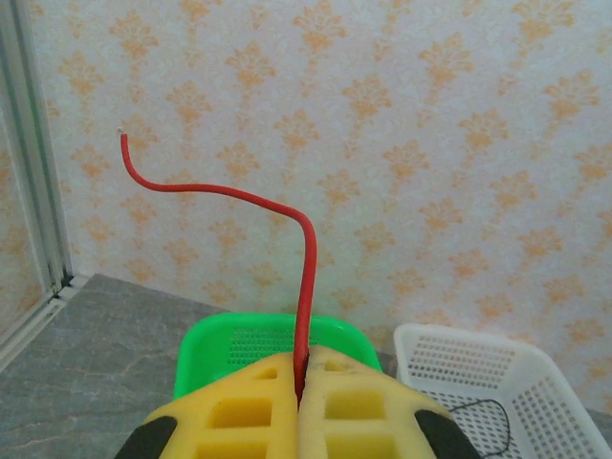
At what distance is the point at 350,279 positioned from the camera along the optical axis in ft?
1.94

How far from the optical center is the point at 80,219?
2.000 feet

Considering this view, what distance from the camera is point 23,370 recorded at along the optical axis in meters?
0.50

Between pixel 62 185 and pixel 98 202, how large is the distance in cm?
5.9

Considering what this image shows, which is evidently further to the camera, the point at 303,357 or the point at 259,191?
the point at 259,191

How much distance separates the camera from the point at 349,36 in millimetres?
410

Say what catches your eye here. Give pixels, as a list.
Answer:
- red cable (307, 278)

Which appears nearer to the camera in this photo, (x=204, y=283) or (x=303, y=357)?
(x=303, y=357)

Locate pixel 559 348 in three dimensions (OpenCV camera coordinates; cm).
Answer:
(41.7, 19.1, 60.1)

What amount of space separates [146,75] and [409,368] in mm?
576

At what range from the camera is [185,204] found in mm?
563

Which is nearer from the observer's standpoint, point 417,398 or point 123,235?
point 417,398

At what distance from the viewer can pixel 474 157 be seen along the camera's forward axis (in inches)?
18.12

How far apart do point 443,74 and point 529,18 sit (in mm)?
92

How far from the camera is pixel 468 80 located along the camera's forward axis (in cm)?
41.6

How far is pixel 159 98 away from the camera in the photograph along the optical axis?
1.576ft

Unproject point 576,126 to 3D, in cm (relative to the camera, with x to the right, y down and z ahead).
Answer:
(31.2, -11.8, 42.3)

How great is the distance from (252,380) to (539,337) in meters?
0.67
